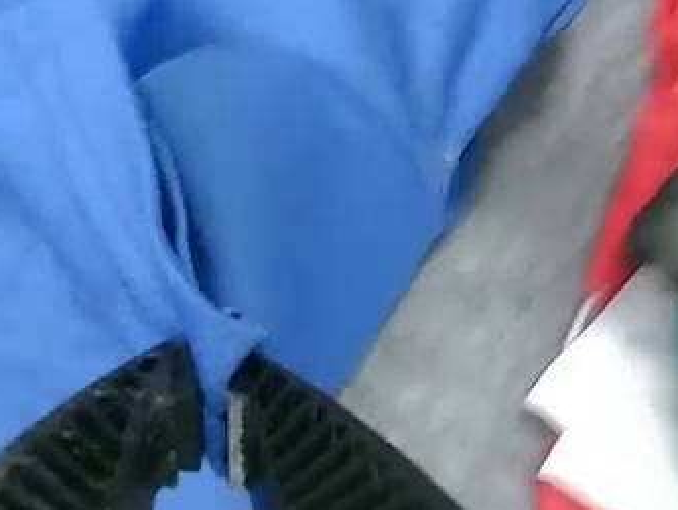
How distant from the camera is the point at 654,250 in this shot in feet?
0.73

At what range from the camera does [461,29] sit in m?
0.24

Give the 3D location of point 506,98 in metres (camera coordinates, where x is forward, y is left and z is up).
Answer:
(0.268, -0.048, 0.045)

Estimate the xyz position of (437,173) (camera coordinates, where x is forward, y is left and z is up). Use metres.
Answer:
(0.243, -0.026, 0.021)

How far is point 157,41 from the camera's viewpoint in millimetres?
235

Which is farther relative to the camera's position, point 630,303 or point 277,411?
point 630,303

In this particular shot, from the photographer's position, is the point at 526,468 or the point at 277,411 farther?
the point at 526,468

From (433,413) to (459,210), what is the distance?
0.06 m

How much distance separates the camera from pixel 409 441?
284mm

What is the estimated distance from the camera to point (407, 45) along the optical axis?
0.785 feet

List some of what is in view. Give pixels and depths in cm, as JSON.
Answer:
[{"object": "white garment", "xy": [646, 462], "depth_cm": 26.3}]

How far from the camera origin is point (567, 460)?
26.5cm

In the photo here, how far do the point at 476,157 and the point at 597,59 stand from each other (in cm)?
4.4

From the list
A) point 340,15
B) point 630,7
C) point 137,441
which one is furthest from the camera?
point 630,7

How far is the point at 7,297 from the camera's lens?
24.0 centimetres

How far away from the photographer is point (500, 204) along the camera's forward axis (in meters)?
0.27

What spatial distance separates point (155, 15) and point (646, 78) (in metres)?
0.14
